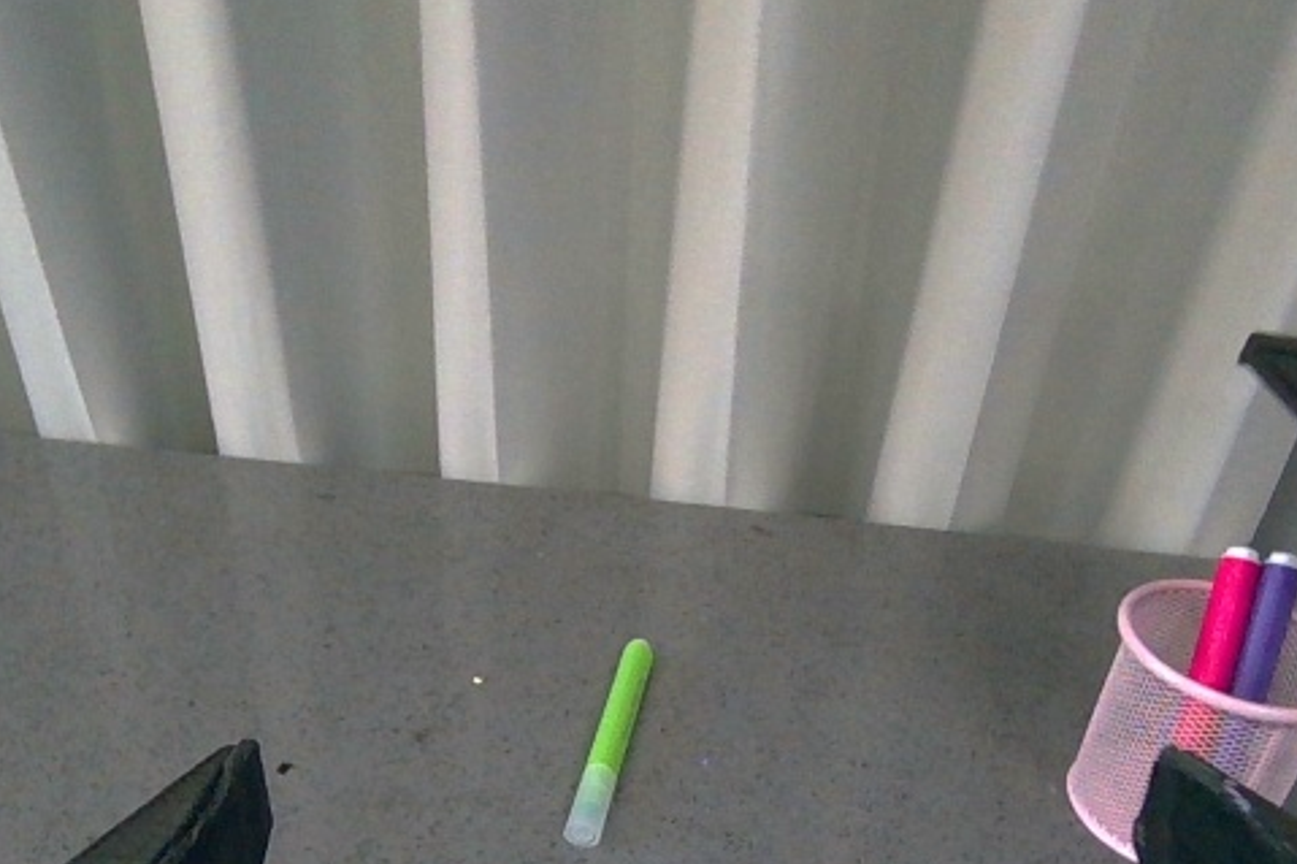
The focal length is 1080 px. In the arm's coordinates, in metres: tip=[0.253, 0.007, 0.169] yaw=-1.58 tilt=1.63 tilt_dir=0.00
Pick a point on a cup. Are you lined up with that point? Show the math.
Cup: pixel (1206, 724)
Going straight down, the gripper lands: below the image
Error right in the image ≈ 0.230 m
Error up in the image ≈ 0.257 m
Image right, in the arm's axes = (cos(yaw), sin(yaw)) = (cos(-1.58), sin(-1.58)) = (-0.009, -1.000)
Image up, in the arm's axes = (-sin(yaw), cos(yaw)) = (1.000, -0.009)
Move = error right × image right + error up × image up = 0.230 × (-0.009, -1.000) + 0.257 × (1.000, -0.009) = (0.255, -0.232) m
New position = tip + move = (0.253, 0.007) + (0.255, -0.232) = (0.508, -0.225) m
Length of the move = √(0.255² + (-0.232)²) = 0.345 m
Lined up (within 0.02 m)? 0.345 ≥ 0.02, so no
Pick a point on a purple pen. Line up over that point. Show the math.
Purple pen: pixel (1273, 618)
Going straight down, the gripper lands: below the image
Error right in the image ≈ 0.253 m
Error up in the image ≈ 0.271 m
Image right, in the arm's axes = (cos(yaw), sin(yaw)) = (cos(-1.58), sin(-1.58)) = (-0.009, -1.000)
Image up, in the arm's axes = (-sin(yaw), cos(yaw)) = (1.000, -0.009)
Move = error right × image right + error up × image up = 0.253 × (-0.009, -1.000) + 0.271 × (1.000, -0.009) = (0.269, -0.255) m
New position = tip + move = (0.253, 0.007) + (0.269, -0.255) = (0.522, -0.248) m
Length of the move = √(0.269² + (-0.255)²) = 0.371 m
Lined up before the move (within 0.02 m)? 0.371 ≥ 0.02, so no
